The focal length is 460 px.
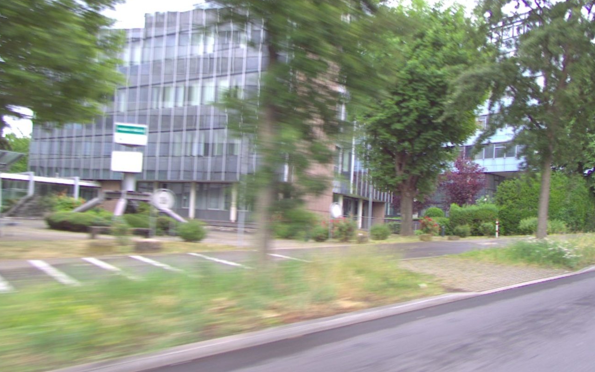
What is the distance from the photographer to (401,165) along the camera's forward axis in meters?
25.4

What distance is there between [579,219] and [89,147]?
40243 millimetres

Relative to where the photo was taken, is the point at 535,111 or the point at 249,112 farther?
the point at 535,111

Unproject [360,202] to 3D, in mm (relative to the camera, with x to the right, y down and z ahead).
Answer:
(5802, 1479, 43189)

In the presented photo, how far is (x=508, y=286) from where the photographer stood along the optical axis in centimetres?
994

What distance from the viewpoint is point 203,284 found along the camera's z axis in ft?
23.1

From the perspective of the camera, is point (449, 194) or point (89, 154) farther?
point (449, 194)

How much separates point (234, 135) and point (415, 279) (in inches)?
178

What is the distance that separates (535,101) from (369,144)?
870cm

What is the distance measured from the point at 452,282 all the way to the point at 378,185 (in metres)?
14.9

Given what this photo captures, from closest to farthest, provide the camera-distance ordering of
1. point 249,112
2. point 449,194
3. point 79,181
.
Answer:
point 249,112
point 79,181
point 449,194

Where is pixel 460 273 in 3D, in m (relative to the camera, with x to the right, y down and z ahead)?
(3.93, 2.04, 11.26)

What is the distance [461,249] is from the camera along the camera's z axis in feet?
54.5

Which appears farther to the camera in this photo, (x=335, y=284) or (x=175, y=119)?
(x=175, y=119)

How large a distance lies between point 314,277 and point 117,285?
3072mm

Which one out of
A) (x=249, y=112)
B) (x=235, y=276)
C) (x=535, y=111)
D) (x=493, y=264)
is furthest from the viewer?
(x=535, y=111)

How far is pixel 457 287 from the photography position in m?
9.39

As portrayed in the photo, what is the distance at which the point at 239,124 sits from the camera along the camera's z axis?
797 cm

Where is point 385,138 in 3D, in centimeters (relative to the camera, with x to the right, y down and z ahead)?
(447, -231, 2415)

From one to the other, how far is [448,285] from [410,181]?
51.7ft

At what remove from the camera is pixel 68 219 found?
1996cm

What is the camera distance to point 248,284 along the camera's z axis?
22.7 ft

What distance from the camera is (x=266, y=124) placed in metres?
7.48
